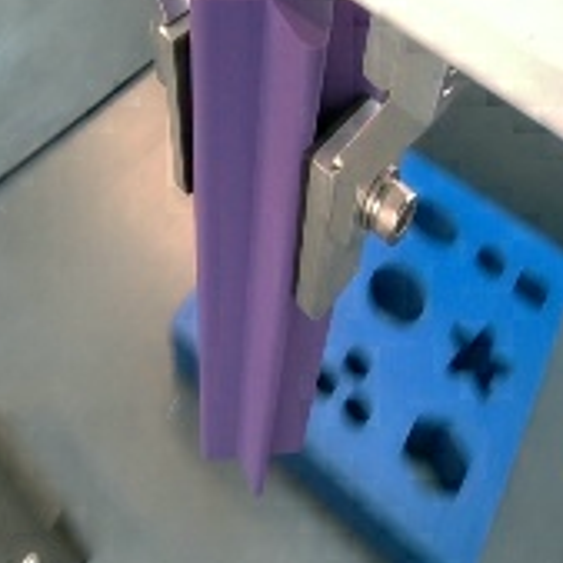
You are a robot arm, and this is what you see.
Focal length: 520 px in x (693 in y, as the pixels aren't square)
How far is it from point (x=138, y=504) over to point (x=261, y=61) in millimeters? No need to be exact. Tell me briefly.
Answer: Roughly 299 millimeters.
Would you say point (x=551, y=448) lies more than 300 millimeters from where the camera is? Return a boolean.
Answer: True
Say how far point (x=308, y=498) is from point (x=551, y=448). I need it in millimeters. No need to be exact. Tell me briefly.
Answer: They're about 190 millimeters apart.
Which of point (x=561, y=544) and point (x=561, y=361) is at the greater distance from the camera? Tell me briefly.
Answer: The more distant is point (x=561, y=361).
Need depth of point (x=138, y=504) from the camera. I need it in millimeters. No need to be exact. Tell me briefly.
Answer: I'd estimate 353 millimeters.
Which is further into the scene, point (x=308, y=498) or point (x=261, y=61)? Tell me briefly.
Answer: Point (x=308, y=498) is further away.
